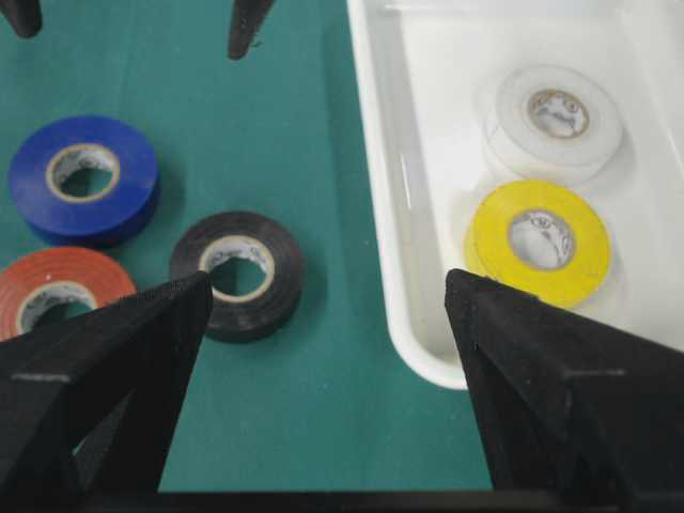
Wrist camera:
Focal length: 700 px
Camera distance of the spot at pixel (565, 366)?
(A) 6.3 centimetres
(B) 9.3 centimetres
(B)
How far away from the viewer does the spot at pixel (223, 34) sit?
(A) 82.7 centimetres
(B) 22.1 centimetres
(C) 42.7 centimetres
(C)
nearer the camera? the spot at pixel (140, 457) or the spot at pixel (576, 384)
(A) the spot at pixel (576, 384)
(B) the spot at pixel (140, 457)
(A)
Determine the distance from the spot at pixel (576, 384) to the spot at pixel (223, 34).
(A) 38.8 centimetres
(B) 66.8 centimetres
(A)
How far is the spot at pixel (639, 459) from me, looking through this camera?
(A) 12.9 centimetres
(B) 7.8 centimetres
(B)
